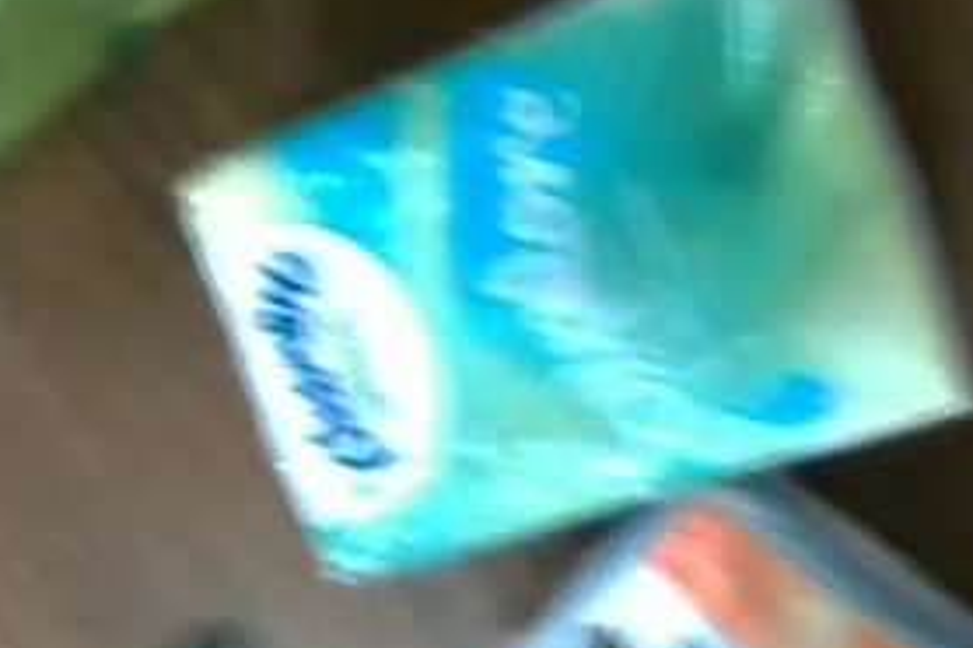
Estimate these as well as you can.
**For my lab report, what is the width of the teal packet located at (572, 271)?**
0.052 metres

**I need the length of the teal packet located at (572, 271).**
0.076 metres

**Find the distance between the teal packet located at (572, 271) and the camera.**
0.119 metres

